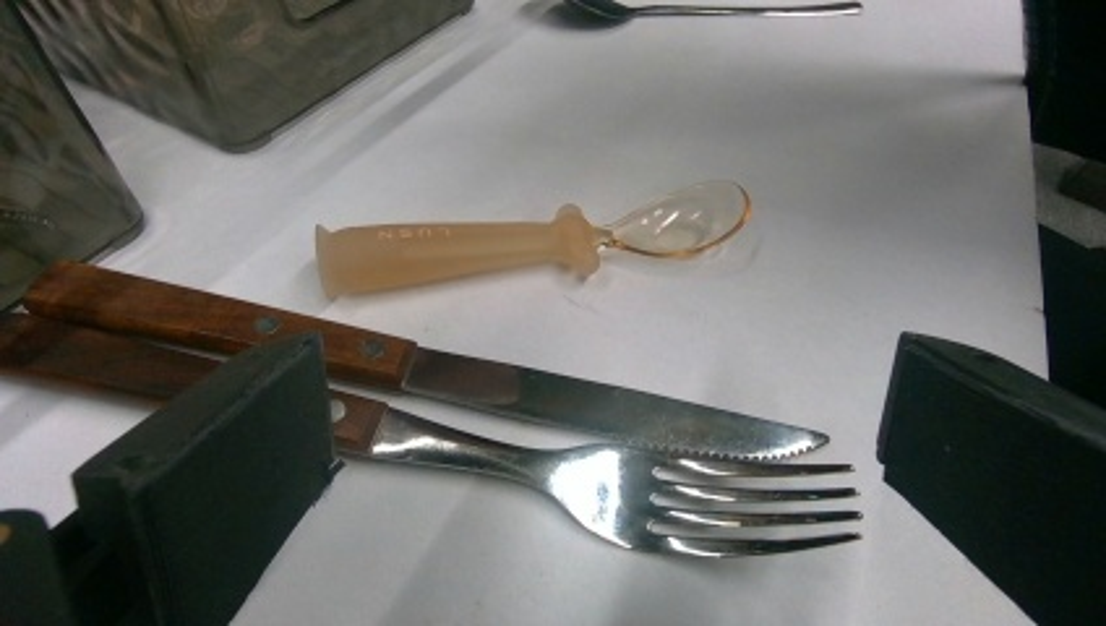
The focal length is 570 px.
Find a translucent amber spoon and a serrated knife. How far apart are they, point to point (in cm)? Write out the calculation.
Translucent amber spoon: at (397, 254), depth ≈ 15.6 cm
Serrated knife: at (82, 293), depth ≈ 14.0 cm
Difference in the image plane ≈ 7.6 cm
Depth difference = 15.6 - 14.0 = 1.6 cm
Straight-line distance = √(difference in the image plane² + depth difference²) = √(7.6² + 1.6²) = 7.8 cm
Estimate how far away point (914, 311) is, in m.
0.175
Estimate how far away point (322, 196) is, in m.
0.185
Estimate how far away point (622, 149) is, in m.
0.215
